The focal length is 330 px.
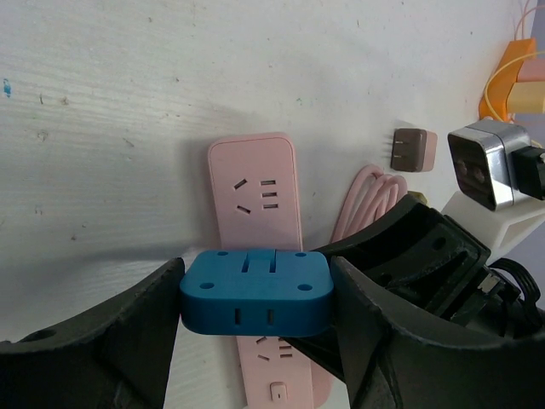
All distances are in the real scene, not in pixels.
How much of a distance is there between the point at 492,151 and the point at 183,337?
193mm

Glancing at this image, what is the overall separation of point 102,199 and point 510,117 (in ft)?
1.769

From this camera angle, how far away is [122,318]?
0.082 m

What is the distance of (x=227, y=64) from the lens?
184 mm

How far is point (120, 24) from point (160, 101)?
0.036m

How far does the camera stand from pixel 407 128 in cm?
33.5

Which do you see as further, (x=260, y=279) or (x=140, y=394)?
(x=260, y=279)

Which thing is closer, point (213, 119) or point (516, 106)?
point (213, 119)

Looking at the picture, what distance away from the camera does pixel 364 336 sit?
92mm

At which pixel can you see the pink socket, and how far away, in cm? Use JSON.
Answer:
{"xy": [254, 192], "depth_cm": 16.9}

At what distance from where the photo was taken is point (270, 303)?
0.407 ft

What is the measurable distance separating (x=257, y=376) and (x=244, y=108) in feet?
0.539

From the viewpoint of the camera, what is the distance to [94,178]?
148mm

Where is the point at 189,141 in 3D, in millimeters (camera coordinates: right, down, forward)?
(-47, -35, 176)

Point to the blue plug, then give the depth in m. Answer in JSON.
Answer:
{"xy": [255, 290], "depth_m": 0.130}

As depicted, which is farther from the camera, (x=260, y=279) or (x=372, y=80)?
(x=372, y=80)

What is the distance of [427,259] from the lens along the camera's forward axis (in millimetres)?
161

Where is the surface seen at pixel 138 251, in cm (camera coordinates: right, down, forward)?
(-7.1, 2.3, 16.8)

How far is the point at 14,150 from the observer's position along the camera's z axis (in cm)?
12.7
